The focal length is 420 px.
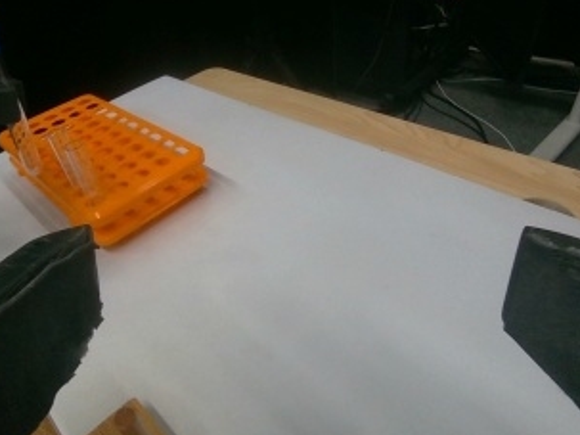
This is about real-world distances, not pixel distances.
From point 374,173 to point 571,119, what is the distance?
143.9cm

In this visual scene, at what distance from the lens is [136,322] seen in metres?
0.298

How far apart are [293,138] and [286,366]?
274 mm

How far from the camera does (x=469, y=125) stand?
65.00 inches

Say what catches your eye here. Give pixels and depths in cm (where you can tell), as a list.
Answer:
- orange rack (131, 161): 37.9 cm
- clear uncapped tube (77, 165)

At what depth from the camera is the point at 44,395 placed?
65mm

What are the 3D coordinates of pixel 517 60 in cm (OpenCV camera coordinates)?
(79.8, -55.3, 152.2)

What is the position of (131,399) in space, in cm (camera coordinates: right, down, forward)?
(-9.5, 10.9, 23.9)

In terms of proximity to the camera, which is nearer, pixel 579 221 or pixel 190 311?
pixel 190 311

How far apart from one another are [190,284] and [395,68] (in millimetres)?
1496

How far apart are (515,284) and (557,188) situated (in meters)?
0.377

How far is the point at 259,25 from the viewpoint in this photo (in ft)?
5.214

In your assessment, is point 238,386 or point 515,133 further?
point 515,133

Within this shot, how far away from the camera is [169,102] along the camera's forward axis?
569mm

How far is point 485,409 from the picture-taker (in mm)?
239

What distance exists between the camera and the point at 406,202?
0.374 meters

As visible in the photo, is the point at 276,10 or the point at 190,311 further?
the point at 276,10

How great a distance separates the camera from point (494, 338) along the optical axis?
0.888ft
